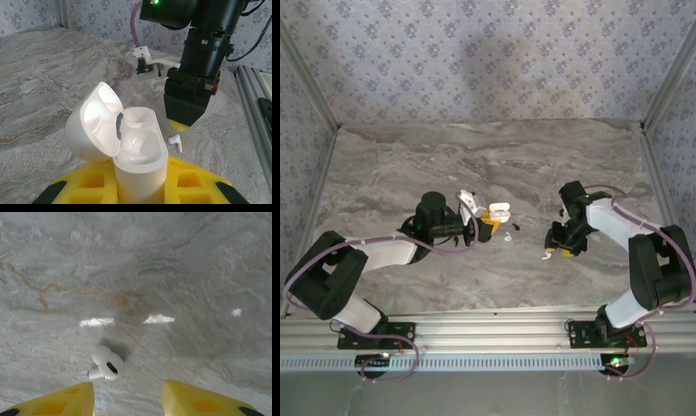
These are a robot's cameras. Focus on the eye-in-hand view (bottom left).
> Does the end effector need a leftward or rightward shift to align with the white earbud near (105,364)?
left
